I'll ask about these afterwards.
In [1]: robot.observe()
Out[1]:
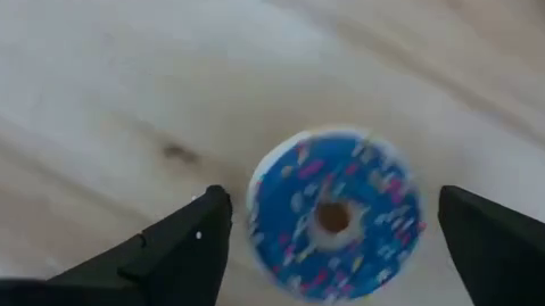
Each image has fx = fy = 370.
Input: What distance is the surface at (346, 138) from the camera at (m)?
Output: 0.091 m
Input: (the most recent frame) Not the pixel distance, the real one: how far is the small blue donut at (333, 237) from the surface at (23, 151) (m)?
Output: 0.094 m
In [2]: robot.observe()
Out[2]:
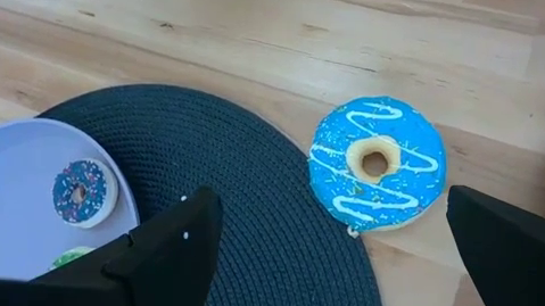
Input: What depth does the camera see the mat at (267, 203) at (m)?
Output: 0.258 m
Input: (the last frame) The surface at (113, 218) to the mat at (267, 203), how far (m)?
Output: 0.115 m
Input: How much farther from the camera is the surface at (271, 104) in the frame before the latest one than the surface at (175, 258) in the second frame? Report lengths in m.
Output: 0.031 m
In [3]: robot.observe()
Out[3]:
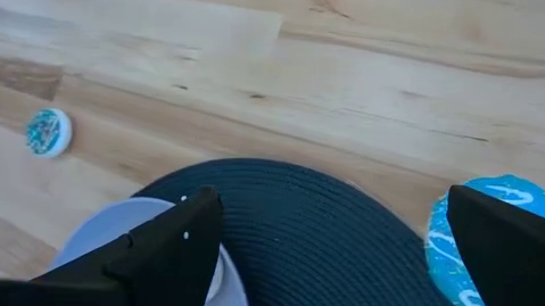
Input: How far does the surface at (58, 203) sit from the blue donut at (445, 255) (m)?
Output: 0.350 m
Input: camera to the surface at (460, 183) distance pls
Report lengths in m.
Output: 0.232 m
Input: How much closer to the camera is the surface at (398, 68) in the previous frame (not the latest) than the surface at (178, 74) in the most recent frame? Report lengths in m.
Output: 0.088 m
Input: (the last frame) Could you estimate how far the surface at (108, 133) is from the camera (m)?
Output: 0.361 m
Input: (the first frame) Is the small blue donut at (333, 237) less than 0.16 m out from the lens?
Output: yes
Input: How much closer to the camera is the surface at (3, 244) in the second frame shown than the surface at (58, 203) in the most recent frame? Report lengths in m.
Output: 0.070 m
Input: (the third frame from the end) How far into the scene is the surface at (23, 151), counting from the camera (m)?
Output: 0.115 m
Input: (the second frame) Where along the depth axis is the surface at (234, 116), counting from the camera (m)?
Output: 0.271 m
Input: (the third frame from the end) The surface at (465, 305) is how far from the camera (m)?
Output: 0.113 m
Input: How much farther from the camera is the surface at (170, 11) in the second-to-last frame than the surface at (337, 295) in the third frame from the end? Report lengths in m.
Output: 0.205 m
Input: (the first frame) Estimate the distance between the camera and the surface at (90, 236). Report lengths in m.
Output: 0.117 m
